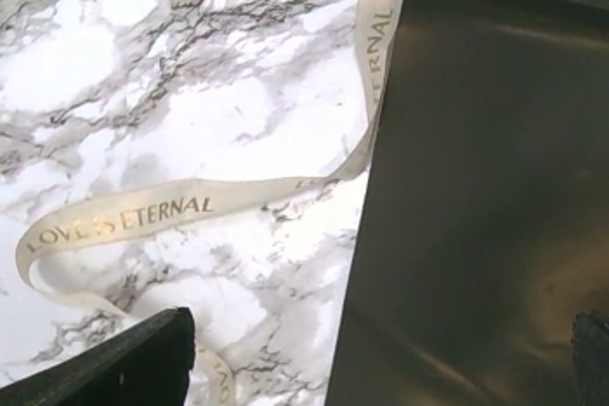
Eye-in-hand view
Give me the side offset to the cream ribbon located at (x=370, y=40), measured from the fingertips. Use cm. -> 1.3 cm left, roughly.
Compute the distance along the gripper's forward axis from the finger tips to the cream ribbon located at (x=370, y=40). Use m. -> Around 0.213 m forward.
